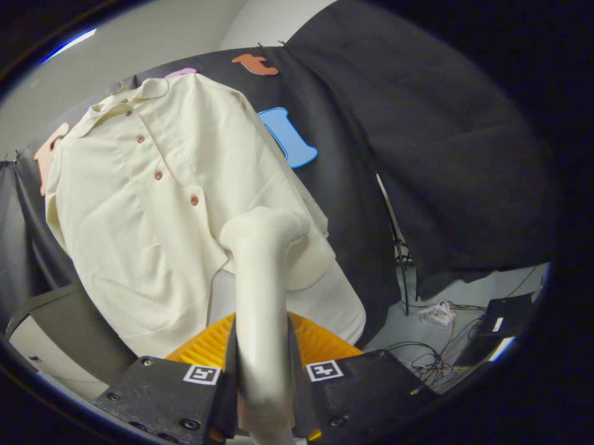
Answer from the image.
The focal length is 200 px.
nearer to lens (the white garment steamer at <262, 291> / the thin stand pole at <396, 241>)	The white garment steamer
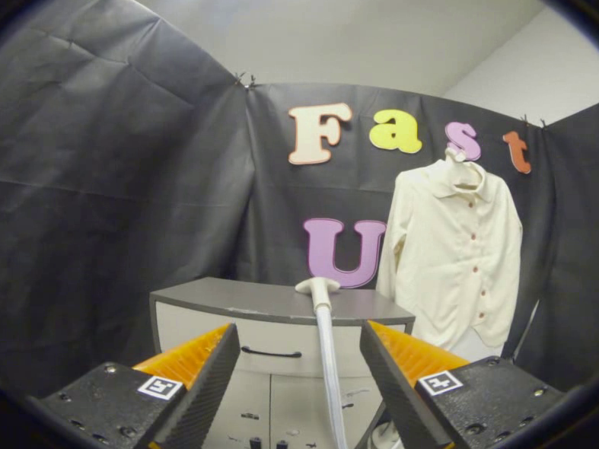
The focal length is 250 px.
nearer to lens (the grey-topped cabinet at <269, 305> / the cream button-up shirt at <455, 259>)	The grey-topped cabinet
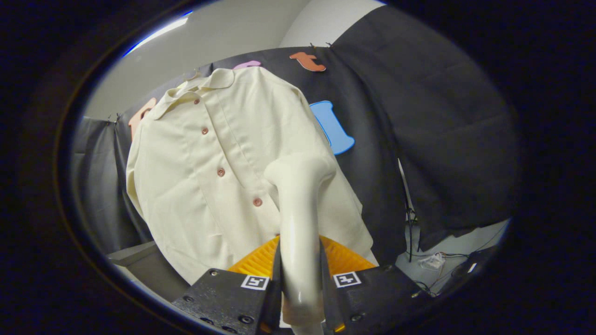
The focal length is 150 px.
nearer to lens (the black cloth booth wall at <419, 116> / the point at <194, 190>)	The point at <194, 190>
